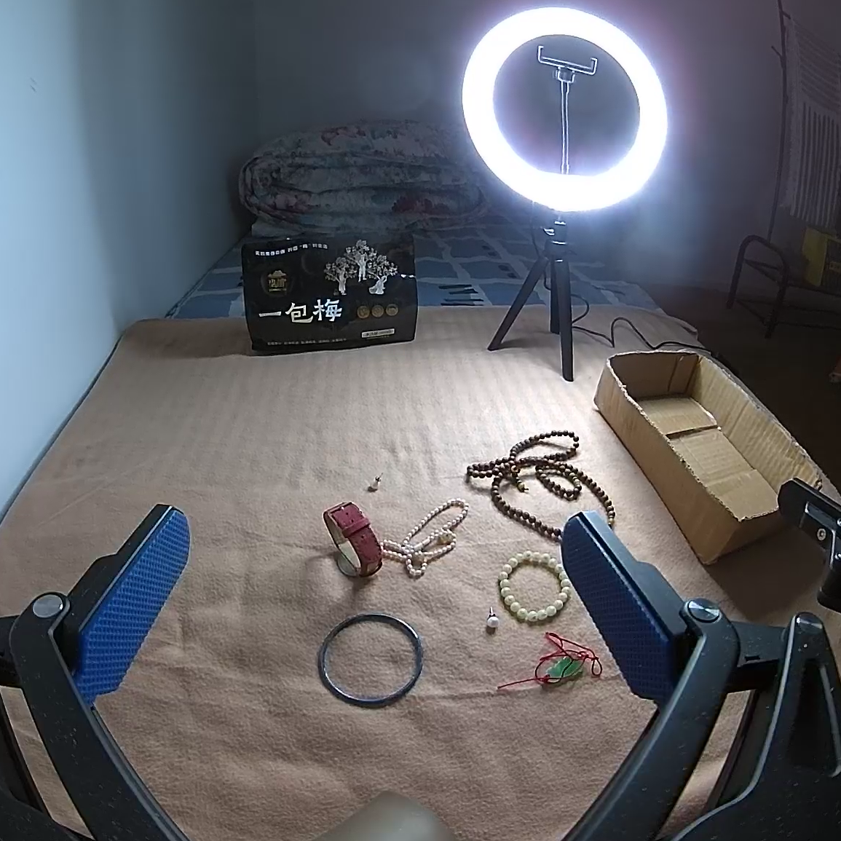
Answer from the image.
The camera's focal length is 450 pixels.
To grab the red-strapped watch near 354,539 from the side while staying clear of the tripod near 561,250, approach from its right or left side, camera's view?

left

Would pulling the tripod near 561,250 to the left bring it closer to the centre of the photo?

yes

